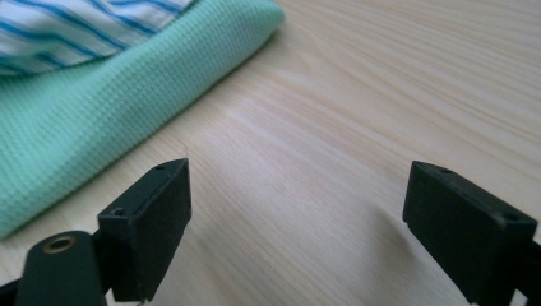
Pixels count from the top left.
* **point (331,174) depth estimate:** 12.0cm
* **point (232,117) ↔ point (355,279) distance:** 8.8cm
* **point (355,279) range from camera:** 9.8cm
